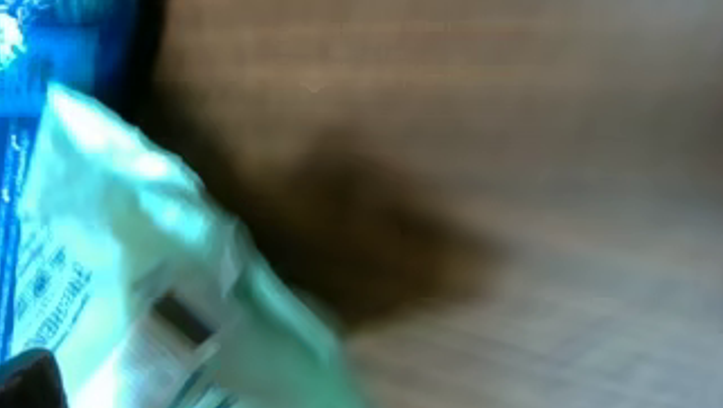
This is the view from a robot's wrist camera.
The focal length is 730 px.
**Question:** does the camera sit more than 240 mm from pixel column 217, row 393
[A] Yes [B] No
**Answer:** [B]

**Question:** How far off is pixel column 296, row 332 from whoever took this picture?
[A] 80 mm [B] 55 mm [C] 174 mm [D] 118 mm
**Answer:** [D]

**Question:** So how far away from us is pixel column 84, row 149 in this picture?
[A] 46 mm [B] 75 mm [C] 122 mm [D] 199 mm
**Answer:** [C]

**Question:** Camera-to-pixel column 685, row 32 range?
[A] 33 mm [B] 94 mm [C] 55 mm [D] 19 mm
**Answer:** [B]

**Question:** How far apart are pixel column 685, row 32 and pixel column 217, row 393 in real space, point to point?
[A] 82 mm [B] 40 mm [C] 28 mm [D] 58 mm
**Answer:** [A]

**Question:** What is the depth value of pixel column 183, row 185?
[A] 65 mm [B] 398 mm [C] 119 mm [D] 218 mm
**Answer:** [C]

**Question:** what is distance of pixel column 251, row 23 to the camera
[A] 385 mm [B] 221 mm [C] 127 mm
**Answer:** [C]

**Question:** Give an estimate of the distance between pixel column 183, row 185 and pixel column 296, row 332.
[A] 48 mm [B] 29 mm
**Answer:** [B]

